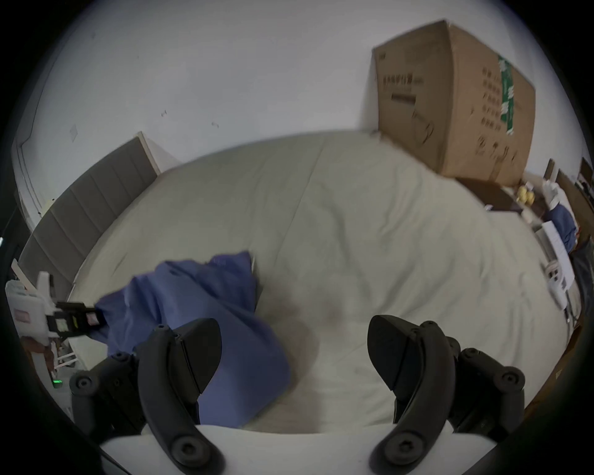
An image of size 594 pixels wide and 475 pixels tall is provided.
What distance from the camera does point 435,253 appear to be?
0.224m

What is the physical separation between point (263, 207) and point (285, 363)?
302 millimetres

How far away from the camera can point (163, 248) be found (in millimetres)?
342

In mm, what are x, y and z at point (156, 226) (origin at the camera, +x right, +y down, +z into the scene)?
(-426, -34, 420)

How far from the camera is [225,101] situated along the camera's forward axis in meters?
0.730

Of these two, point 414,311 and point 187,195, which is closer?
point 414,311

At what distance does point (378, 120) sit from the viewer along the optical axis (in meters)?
0.772

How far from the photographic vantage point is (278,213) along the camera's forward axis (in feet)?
1.144

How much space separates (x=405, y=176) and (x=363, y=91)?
0.677 metres

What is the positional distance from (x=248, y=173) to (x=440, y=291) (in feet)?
1.883

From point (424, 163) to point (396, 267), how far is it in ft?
1.501

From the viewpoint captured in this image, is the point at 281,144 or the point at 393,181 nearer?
the point at 393,181

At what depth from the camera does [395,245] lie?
251mm

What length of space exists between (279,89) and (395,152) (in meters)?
0.668

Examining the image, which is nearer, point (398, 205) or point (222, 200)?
point (398, 205)

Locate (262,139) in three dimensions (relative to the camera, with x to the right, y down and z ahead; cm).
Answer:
(-19.6, -55.1, 87.9)

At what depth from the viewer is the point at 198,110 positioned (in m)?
0.744

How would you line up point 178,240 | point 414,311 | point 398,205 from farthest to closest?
point 178,240
point 398,205
point 414,311

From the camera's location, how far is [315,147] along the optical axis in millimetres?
616

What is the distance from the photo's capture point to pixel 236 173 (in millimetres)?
552

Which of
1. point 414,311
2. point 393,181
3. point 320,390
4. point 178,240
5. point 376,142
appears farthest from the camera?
point 376,142

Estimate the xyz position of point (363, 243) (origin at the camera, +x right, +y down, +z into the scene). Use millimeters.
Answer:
(105, 9, 263)

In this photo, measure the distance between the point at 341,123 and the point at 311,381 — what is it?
105.8cm
